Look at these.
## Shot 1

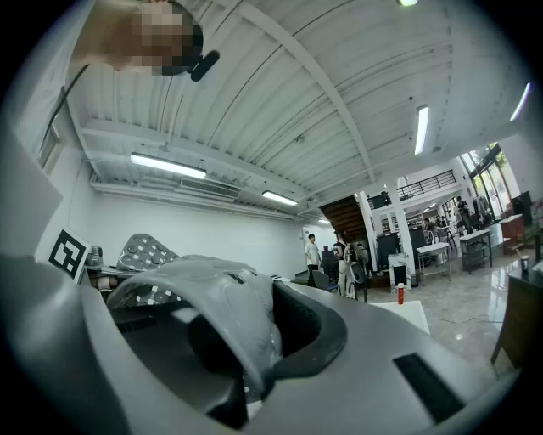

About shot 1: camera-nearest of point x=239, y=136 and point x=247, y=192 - point x=239, y=136
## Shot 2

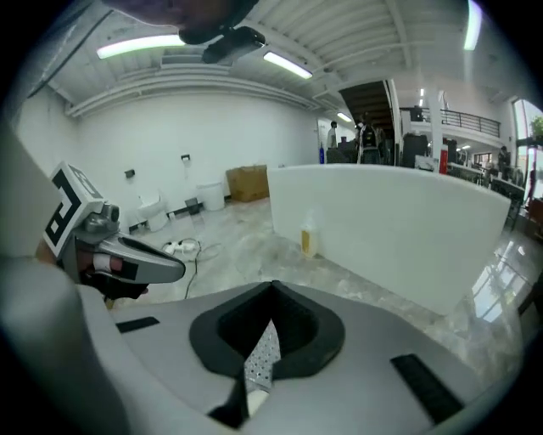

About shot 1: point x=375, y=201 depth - 652 centimetres
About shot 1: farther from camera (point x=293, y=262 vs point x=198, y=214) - point x=293, y=262
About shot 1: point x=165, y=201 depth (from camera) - 225 centimetres
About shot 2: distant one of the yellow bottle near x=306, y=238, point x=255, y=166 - point x=255, y=166
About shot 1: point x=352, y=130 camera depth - 135 centimetres
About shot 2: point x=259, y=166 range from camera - 225 centimetres
